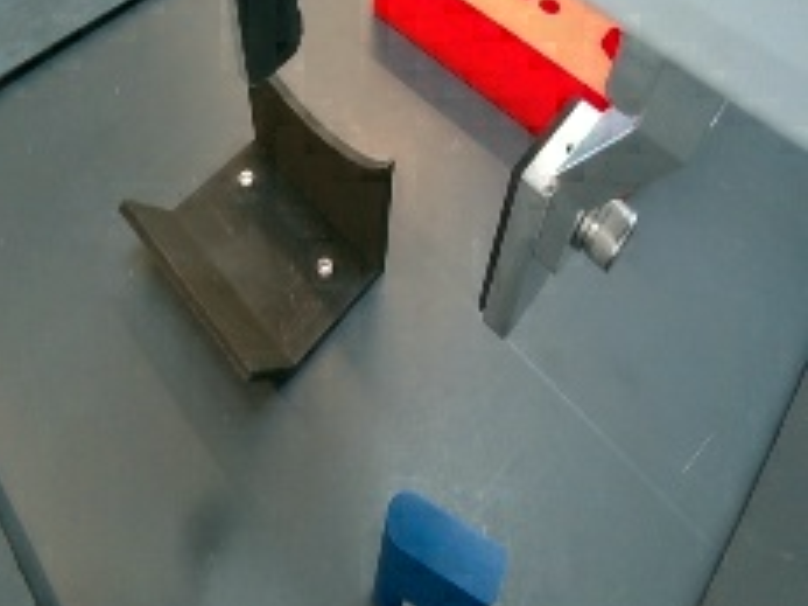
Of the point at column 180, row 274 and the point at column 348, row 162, the point at column 180, row 274 is lower.
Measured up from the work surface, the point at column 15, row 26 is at 20 millimetres.
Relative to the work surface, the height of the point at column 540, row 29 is 50 millimetres.
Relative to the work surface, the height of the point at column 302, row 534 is 0 millimetres.
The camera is 285 millimetres above the work surface.
